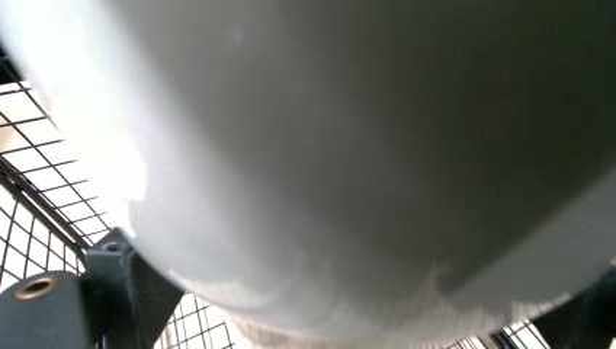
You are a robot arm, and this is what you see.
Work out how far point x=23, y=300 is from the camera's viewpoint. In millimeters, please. 59 millimeters from the camera.
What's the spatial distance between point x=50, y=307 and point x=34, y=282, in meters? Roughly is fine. Looks like 0.01 meters.
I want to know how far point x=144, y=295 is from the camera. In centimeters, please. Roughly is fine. The depth is 7 centimeters.
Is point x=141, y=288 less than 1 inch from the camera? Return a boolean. false
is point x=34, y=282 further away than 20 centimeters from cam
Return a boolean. false
